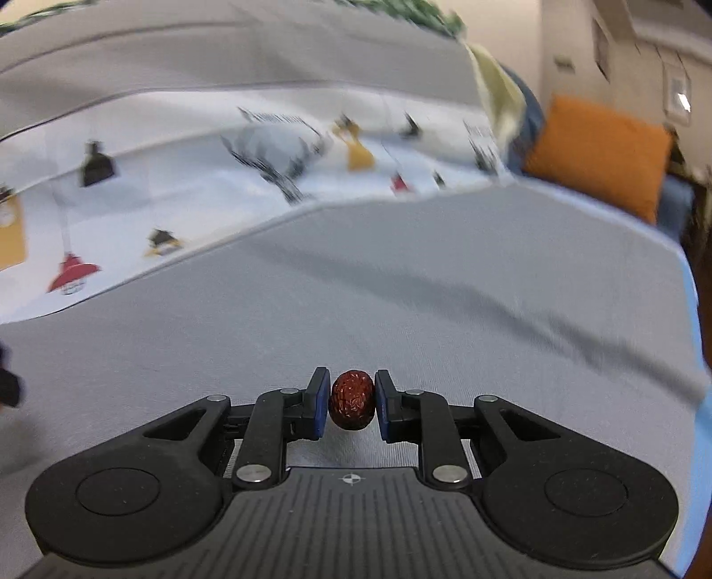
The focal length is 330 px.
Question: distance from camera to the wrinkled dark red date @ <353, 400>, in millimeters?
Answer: Approx. 121 mm

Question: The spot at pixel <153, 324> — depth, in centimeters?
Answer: Approx. 24.7 cm

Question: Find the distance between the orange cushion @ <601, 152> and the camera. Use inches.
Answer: Approx. 31.0 in

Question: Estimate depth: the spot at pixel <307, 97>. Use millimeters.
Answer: Approx. 498 mm

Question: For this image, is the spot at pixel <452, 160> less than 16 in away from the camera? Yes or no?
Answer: No

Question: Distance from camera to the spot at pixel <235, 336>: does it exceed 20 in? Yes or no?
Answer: No

